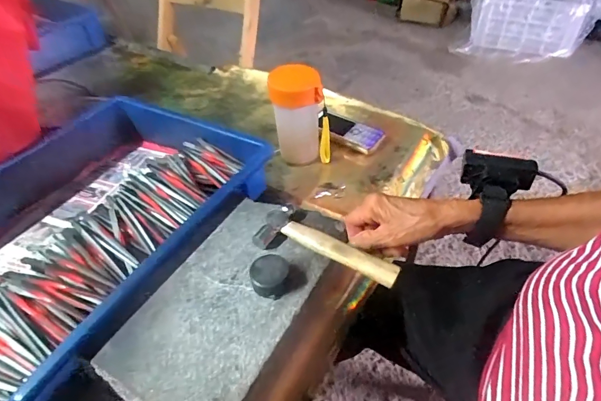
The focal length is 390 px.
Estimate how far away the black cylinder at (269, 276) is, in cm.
37.8
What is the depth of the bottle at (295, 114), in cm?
55.1
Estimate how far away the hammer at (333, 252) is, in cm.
40.2
